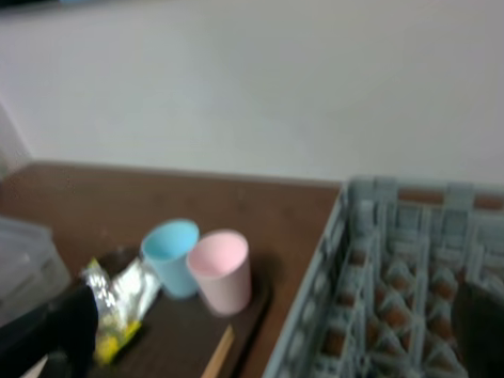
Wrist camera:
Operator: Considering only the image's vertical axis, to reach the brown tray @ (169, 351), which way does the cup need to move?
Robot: down
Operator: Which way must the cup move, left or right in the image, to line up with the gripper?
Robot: right
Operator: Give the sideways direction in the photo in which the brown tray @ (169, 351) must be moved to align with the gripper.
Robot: right
